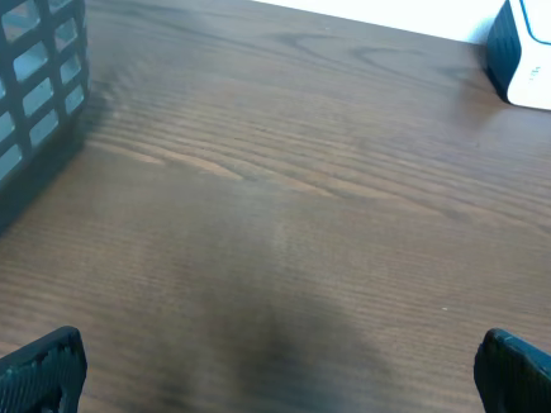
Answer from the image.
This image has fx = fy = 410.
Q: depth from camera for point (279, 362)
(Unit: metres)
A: Close to 0.224m.
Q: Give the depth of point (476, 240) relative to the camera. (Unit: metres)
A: Roughly 0.307m.
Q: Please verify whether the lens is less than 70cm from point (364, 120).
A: Yep.
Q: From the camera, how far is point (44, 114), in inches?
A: Point (44, 114) sits about 9.6in away.
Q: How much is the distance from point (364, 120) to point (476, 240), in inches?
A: About 6.0in, straight-line.
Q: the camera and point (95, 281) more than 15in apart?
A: Nope.
